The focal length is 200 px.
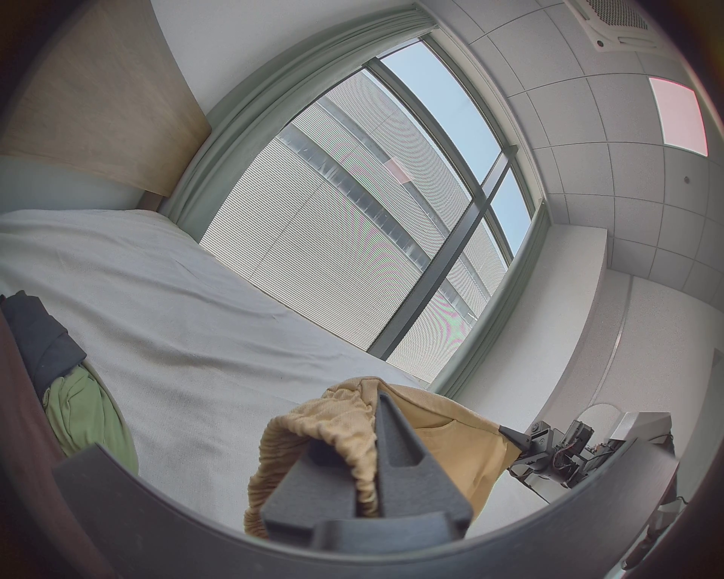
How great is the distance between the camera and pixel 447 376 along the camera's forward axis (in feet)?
5.299

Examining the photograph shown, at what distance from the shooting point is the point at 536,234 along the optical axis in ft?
5.790

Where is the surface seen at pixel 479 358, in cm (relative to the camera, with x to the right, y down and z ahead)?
(116.2, 67.3, 169.4)

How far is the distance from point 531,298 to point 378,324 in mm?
1765

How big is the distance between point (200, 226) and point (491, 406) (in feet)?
8.408

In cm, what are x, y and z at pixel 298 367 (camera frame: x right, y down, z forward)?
(-18.4, 22.5, 53.3)

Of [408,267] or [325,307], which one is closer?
[325,307]

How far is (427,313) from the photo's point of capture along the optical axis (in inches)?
58.49

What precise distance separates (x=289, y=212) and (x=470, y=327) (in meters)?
1.847

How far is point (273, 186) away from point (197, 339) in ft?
3.032

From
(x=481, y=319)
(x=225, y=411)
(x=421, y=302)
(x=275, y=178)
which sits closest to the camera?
(x=225, y=411)

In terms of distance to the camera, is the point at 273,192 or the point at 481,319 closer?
the point at 273,192

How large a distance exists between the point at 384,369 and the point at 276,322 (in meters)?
0.748

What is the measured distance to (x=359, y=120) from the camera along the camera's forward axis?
102.7cm

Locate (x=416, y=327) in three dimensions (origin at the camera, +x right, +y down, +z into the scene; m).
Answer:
(0.425, 0.292, 1.472)

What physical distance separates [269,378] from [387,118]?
63.12 inches

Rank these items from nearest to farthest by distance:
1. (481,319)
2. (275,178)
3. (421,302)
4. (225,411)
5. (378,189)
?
(225,411)
(275,178)
(378,189)
(421,302)
(481,319)

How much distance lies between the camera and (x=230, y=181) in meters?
0.744

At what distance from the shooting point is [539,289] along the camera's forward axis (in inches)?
67.18

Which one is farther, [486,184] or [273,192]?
[486,184]

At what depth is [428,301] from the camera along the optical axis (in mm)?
1421

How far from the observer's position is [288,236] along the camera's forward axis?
104.8cm

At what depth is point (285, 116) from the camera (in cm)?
72.2
